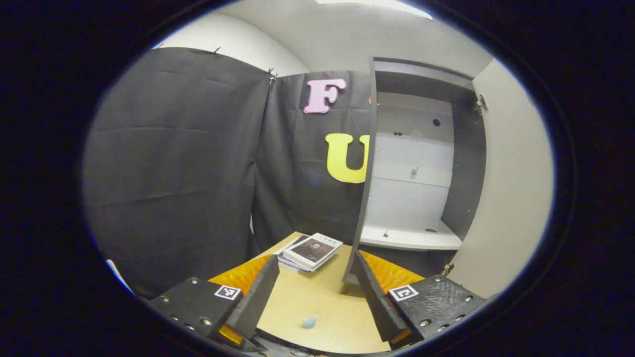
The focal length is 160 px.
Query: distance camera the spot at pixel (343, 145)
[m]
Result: Approximately 0.977 m.
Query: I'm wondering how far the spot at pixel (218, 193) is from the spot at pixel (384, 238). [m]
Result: Approximately 0.987 m.
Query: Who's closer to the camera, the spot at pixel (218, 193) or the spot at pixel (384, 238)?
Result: The spot at pixel (384, 238).
